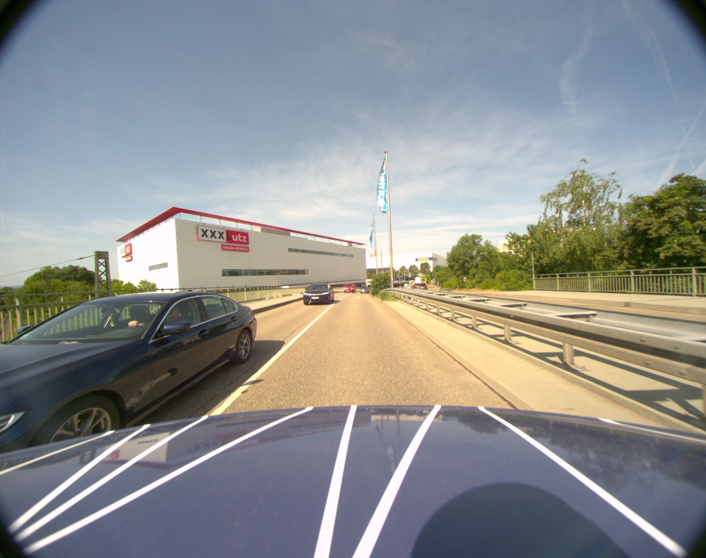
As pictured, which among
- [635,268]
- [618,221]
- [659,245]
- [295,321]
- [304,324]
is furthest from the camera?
[618,221]

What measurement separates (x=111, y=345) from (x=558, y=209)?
2131 cm

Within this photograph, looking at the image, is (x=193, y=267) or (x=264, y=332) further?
(x=193, y=267)

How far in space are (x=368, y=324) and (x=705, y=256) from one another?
14284mm

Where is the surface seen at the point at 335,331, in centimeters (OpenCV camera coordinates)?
(-64, 165, 826)

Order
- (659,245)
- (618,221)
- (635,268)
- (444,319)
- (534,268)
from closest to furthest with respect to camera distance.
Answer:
(444,319)
(659,245)
(635,268)
(618,221)
(534,268)

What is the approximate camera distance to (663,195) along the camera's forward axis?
1159 cm

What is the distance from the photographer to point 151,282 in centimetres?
6924

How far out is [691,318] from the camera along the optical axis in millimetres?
7692

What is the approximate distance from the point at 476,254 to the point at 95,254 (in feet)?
115

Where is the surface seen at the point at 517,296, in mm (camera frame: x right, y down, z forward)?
(10908, 1000, 16545)

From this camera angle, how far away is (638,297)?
11.7 metres

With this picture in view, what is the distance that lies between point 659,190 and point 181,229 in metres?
89.3

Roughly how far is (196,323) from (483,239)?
35806mm

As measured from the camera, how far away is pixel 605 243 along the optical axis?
1590cm

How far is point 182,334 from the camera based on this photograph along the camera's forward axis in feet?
11.5

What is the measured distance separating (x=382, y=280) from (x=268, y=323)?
764 inches

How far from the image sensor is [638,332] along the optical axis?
631cm

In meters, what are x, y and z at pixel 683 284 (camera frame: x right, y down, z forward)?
(14.61, 0.13, 11.01)

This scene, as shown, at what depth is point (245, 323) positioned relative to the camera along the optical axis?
505 cm

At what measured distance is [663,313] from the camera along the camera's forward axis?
28.4ft

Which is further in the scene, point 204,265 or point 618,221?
point 204,265

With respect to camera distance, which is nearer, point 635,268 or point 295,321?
point 295,321
